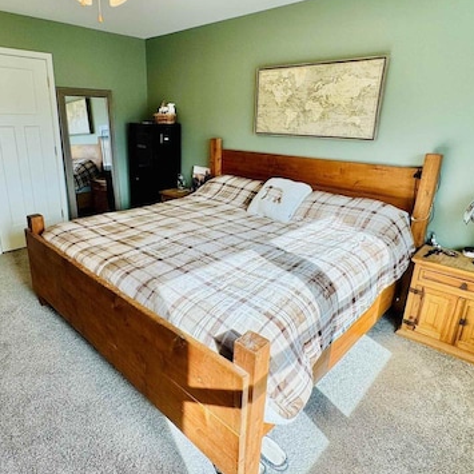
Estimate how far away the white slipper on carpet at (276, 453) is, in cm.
147.9
